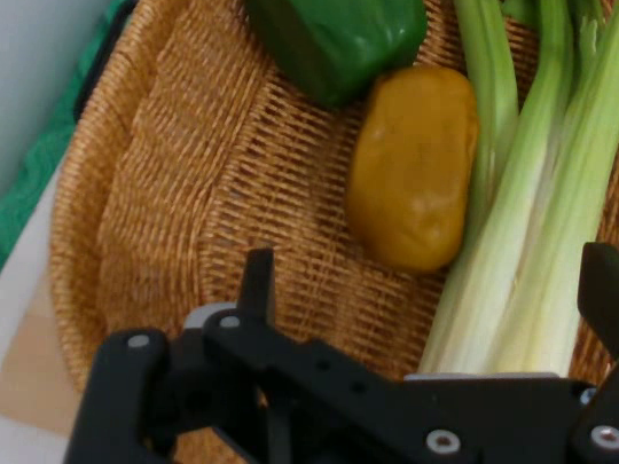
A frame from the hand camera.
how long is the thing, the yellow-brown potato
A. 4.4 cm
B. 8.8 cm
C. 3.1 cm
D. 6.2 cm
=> B.
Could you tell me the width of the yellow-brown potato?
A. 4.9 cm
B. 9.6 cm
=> A.
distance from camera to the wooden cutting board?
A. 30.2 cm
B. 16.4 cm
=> A.
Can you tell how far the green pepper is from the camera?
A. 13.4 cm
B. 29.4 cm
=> B.
